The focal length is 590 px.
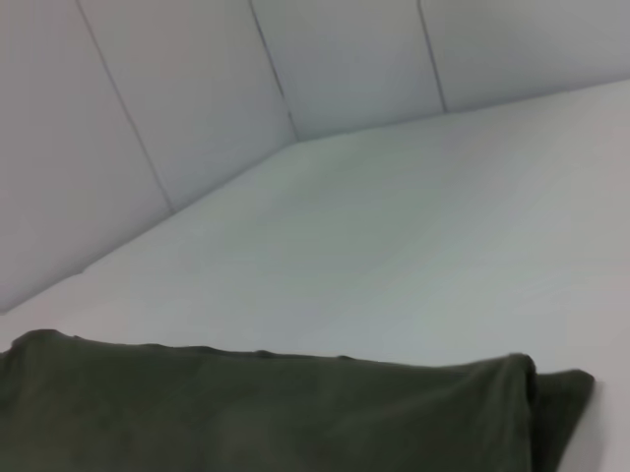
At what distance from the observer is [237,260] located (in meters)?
0.76

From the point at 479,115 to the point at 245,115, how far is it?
0.51 meters

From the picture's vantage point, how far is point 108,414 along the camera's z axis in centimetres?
49.0

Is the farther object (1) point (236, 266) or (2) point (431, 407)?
(1) point (236, 266)

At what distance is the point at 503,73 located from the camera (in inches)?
40.20

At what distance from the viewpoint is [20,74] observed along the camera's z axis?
0.93 metres

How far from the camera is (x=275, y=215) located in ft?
2.92

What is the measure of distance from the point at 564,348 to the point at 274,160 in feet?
3.17

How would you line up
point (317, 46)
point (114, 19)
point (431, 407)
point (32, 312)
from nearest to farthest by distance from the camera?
point (431, 407)
point (32, 312)
point (114, 19)
point (317, 46)

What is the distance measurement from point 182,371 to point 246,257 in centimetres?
25.6

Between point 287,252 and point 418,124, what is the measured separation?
0.51 meters

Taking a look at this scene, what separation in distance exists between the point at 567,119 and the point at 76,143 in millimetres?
766

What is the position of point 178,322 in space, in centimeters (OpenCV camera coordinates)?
(-15.0, 8.8, 63.2)

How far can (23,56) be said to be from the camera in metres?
0.94

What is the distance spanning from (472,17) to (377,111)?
0.901 feet

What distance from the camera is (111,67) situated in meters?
1.05

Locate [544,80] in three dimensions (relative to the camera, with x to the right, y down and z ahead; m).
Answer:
(0.367, -0.260, 0.985)

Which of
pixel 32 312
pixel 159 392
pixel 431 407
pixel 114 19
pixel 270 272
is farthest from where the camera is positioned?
pixel 114 19

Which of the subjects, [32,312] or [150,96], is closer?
[32,312]

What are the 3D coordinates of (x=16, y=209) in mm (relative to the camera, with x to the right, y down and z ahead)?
(-465, -44, 920)

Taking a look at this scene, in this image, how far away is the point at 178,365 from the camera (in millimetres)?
530

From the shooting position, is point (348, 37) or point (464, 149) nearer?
point (464, 149)

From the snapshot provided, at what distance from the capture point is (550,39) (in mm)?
951
